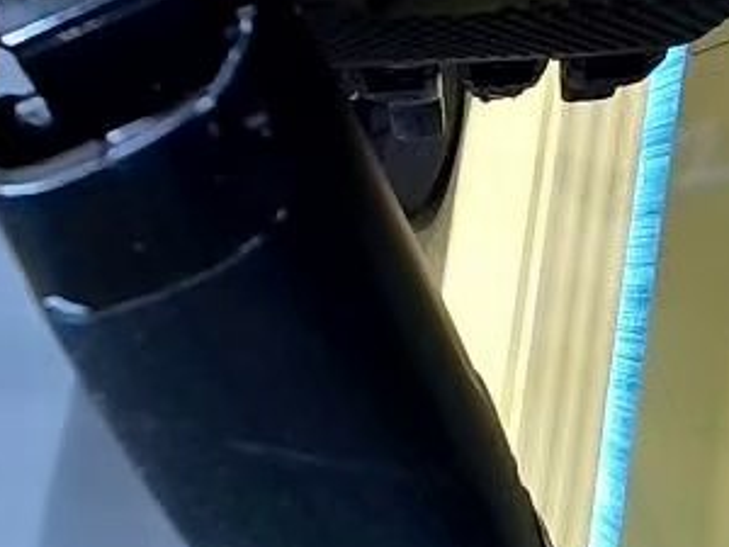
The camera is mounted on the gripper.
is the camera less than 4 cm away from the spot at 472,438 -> No
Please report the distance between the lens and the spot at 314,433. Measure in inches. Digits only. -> 2.8
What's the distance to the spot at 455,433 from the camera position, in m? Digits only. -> 0.077
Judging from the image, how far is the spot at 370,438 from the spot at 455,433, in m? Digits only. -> 0.010
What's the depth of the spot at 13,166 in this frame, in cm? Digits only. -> 6.1
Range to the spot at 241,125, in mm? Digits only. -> 57
